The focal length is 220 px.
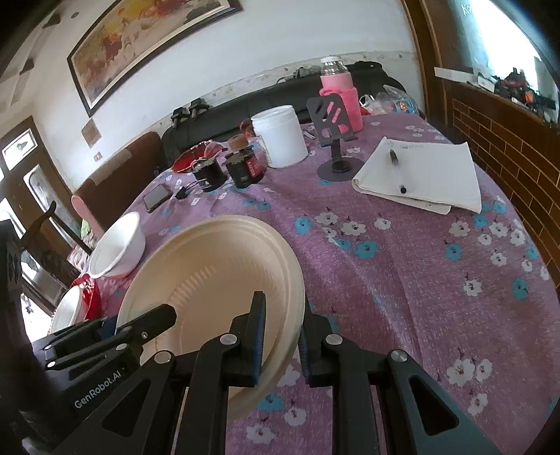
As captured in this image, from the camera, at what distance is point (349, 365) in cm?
6.1

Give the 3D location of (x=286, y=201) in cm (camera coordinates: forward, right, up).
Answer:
(28.7, 1.4, 5.5)

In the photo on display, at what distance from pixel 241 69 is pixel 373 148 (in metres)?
1.467

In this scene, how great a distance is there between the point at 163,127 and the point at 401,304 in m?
2.107

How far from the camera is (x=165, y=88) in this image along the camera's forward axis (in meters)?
1.288

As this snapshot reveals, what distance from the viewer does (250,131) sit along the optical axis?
2.617ft

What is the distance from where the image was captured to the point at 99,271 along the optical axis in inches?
11.71

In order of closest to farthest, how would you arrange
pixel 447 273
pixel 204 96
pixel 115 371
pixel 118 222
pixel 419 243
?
pixel 115 371
pixel 447 273
pixel 419 243
pixel 118 222
pixel 204 96

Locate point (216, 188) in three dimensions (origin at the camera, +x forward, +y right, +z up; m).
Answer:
(0.423, -0.125, 0.110)

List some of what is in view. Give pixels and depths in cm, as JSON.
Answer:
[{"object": "white bowl", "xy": [117, 245], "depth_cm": 35.7}, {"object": "cream plastic plate", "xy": [217, 266], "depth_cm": 16.7}]

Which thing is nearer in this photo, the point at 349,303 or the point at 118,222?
the point at 349,303

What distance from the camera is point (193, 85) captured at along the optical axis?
1.288 metres

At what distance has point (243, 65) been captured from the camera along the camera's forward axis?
117.8 cm

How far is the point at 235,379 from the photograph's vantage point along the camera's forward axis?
0.207 feet

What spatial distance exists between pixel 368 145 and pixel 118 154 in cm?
172.7

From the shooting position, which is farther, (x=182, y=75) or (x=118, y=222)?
(x=182, y=75)

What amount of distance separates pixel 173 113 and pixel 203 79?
0.417 m

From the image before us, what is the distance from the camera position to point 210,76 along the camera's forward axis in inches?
48.73
